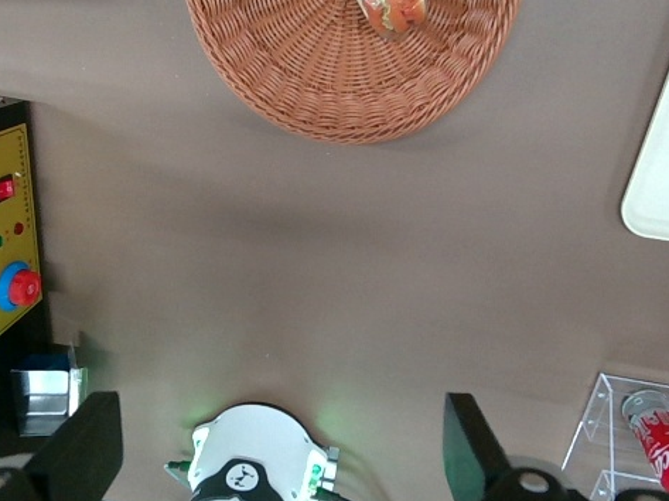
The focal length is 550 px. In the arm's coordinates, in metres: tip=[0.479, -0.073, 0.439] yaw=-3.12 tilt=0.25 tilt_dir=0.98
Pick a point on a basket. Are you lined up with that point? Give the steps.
Basket: at (287, 37)
Where the gripper would land: (371, 133)
Error right in the picture ≈ -0.086 m
Error up in the picture ≈ 0.085 m
Picture right, in the arm's axes = (cos(yaw), sin(yaw)) = (cos(-3.12), sin(-3.12)) = (-1.000, -0.022)
Picture up, in the arm's axes = (-sin(yaw), cos(yaw)) = (0.022, -1.000)
Move = error right · picture right + error up · picture up = -0.086 · (-1.000, -0.022) + 0.085 · (0.022, -1.000) = (0.088, -0.083) m
Target = tip + move = (0.479, -0.073) + (0.088, -0.083) = (0.567, -0.156) m
Length of the move = √(0.088² + (-0.083)²) = 0.121 m
Lined up (within 0.02 m)? 0.121 ≥ 0.02, so no
